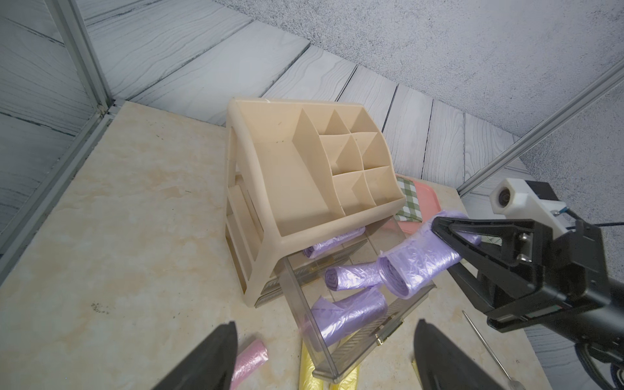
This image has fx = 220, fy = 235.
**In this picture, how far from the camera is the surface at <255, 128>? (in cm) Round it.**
about 27 centimetres

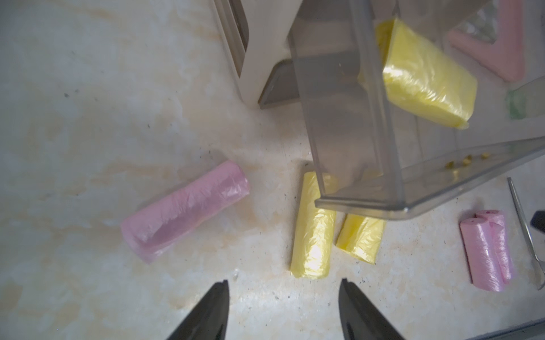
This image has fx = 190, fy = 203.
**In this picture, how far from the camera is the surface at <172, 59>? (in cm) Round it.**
about 18 centimetres

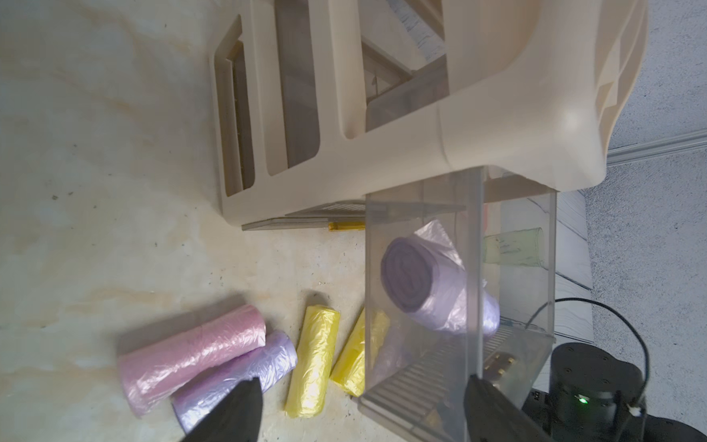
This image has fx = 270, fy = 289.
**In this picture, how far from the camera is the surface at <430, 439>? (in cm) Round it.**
about 11 centimetres

